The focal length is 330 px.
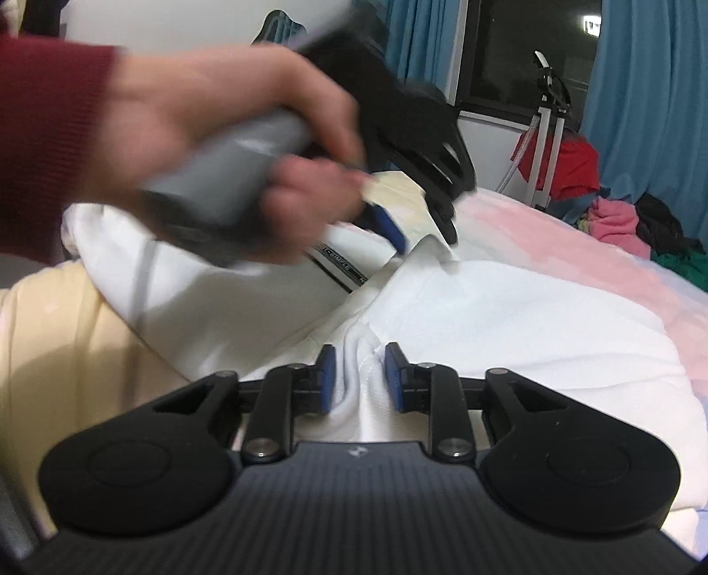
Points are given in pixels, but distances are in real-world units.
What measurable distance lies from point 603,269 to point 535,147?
0.885 meters

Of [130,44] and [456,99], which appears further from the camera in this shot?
[456,99]

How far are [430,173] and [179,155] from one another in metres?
0.149

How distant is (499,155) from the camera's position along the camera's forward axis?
5.331 ft

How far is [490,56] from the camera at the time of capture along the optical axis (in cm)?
151.9

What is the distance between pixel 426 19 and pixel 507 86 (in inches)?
24.42

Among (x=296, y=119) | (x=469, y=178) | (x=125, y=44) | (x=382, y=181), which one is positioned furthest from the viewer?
(x=125, y=44)

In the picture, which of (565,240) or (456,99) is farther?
(456,99)

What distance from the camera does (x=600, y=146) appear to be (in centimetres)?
119.6

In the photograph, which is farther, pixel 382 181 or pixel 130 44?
pixel 130 44

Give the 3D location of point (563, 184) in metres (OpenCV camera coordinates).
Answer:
(0.857, -0.408, 1.160)

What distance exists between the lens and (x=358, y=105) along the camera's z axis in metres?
0.153

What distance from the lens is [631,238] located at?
1.019 m

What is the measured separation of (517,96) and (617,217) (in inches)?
35.93

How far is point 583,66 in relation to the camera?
1.173 m

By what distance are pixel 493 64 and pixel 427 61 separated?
1.326 feet

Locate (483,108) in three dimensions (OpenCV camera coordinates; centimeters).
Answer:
(71.7, -100.7, 164.1)

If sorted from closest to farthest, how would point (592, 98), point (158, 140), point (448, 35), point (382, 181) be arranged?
point (158, 140), point (382, 181), point (592, 98), point (448, 35)

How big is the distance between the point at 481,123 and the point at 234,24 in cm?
145.6

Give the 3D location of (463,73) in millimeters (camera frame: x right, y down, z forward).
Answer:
(628, -1261, 1646)

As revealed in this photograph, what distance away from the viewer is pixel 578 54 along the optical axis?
116.3 centimetres

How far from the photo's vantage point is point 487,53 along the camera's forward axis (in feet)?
4.989

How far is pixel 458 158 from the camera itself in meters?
0.183
